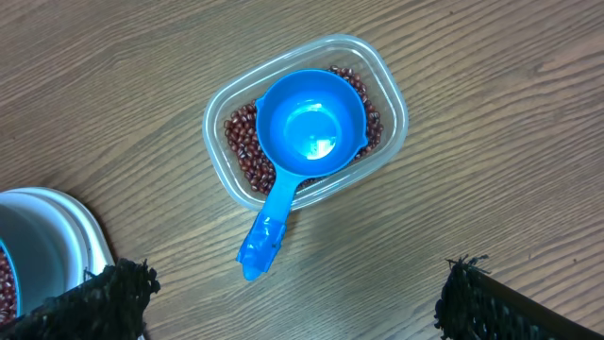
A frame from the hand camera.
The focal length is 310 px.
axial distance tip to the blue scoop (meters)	0.191
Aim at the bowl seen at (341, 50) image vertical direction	up
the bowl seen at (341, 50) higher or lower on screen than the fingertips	higher
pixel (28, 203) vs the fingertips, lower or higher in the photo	higher
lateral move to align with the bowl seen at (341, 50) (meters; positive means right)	0.034
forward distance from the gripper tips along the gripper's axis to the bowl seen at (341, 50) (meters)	0.202
